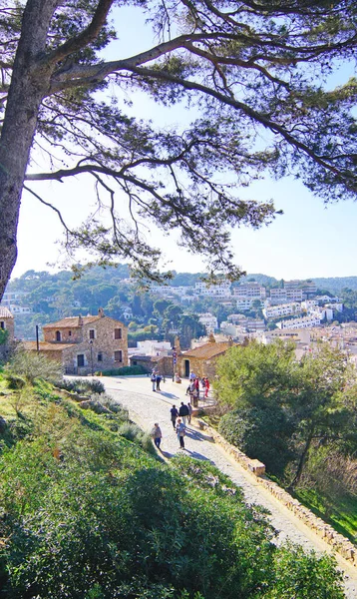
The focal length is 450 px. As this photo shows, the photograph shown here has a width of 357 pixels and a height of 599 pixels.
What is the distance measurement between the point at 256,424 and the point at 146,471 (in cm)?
1014

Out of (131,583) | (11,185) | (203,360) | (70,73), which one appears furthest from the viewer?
(203,360)

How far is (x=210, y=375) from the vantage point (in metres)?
26.7

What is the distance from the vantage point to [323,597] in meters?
3.14

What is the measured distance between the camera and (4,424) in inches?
304

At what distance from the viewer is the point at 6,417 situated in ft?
27.5

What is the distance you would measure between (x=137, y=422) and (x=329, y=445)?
6633mm

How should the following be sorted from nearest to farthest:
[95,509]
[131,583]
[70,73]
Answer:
[131,583] → [95,509] → [70,73]

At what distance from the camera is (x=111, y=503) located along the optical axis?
366 centimetres

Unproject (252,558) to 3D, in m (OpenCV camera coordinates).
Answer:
(0.57, 1.99, 3.46)

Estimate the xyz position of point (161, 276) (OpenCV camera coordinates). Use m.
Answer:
(-0.33, -0.45, 8.63)

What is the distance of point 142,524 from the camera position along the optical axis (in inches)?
141

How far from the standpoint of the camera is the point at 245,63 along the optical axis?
6973 mm

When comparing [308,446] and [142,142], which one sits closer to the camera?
[142,142]

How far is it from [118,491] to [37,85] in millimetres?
4492

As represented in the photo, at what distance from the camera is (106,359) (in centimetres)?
3284

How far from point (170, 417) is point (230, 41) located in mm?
12882

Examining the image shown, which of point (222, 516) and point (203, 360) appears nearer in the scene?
point (222, 516)

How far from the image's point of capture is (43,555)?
308 cm

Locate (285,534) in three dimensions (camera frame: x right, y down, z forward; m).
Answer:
(1.99, 4.36, 8.36)

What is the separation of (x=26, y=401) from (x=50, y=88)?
7018mm

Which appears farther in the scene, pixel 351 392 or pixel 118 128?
pixel 351 392

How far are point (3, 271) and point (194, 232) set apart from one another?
396 cm
